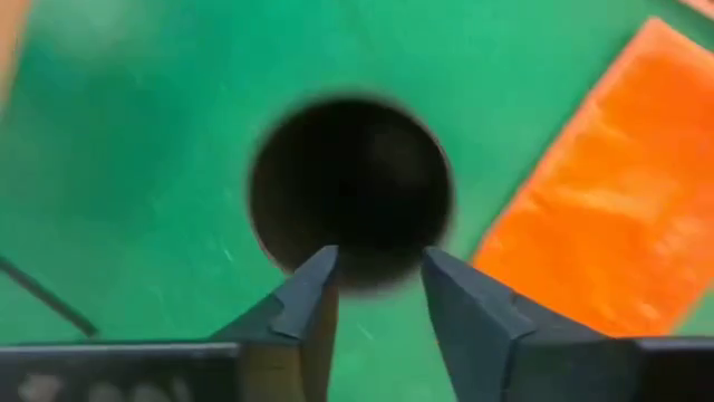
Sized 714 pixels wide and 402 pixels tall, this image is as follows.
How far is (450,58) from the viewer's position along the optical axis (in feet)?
0.779

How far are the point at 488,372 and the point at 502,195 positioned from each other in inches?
7.60

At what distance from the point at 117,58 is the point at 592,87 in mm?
348

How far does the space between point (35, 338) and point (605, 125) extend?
0.524 meters

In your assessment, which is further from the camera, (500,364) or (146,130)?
(146,130)

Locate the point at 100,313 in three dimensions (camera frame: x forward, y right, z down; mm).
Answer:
(333, -237, 103)

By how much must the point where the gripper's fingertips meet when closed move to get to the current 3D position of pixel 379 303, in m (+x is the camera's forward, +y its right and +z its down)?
(0.166, 0.007, 0.058)

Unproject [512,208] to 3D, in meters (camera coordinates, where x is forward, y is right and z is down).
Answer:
(0.243, 0.105, 0.004)

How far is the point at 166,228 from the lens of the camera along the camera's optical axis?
304mm

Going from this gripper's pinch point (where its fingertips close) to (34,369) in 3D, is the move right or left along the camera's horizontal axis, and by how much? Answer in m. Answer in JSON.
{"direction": "left", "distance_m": 0.040}

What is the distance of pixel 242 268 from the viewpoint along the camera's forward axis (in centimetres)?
29.5

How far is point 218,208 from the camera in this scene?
0.291 metres

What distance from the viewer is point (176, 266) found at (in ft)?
1.011

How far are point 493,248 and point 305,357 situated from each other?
214 mm

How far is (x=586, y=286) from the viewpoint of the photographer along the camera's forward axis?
0.789ft

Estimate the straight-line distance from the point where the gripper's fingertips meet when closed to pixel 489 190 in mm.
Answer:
160

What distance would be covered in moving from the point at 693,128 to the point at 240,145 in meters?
0.297

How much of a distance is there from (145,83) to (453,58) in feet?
0.778

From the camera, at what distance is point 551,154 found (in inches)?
9.17

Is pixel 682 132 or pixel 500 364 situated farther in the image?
pixel 682 132

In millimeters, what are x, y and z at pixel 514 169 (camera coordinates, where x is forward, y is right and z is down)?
(240, 105, -22)

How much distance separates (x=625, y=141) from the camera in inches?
8.77

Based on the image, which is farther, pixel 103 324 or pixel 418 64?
pixel 103 324

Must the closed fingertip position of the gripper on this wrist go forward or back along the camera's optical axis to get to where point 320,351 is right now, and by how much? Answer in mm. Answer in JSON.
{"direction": "back", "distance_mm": 33}

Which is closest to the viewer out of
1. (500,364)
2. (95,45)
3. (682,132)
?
(500,364)

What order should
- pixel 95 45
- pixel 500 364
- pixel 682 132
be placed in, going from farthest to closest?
1. pixel 95 45
2. pixel 682 132
3. pixel 500 364

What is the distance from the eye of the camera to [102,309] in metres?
0.332
